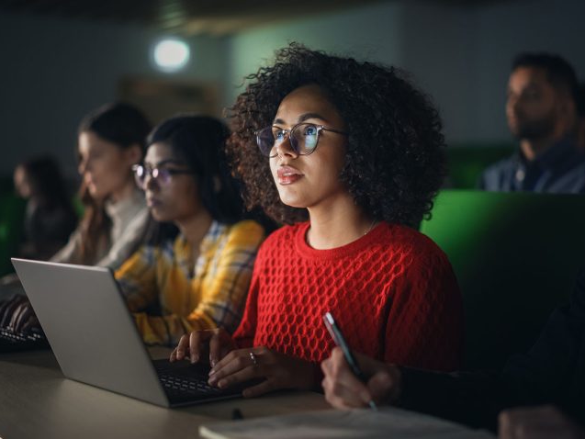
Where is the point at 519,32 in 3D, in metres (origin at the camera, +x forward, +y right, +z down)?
(7.32, 2.09, -1.72)

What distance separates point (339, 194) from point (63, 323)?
0.55 m

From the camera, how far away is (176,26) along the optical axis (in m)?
8.40

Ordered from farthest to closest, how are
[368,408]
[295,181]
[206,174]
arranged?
1. [206,174]
2. [295,181]
3. [368,408]

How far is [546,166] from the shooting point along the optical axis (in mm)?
2991

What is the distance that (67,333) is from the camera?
3.67 ft

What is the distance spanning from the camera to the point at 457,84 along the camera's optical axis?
7.83 m

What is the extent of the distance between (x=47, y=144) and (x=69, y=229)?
4.02 metres

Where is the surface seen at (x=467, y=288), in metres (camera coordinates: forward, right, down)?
(1.55, 0.34, 0.14)

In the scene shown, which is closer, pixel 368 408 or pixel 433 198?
pixel 368 408

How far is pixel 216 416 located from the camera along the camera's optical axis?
3.25 ft

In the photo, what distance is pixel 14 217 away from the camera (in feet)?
11.1

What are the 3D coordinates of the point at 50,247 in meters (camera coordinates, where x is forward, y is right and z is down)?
(3.70, -1.13, 0.13)

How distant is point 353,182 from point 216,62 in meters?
7.93

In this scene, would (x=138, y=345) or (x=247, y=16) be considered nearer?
(x=138, y=345)

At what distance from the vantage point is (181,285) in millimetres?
1962

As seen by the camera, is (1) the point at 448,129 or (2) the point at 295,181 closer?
(2) the point at 295,181

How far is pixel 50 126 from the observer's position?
315 inches

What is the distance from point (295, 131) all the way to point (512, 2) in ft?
21.6

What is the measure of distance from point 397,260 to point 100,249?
156 centimetres

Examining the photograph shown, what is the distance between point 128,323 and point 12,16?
7.53 m

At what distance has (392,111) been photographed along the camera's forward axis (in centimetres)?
142

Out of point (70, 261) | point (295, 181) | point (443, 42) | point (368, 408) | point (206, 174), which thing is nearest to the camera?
point (368, 408)
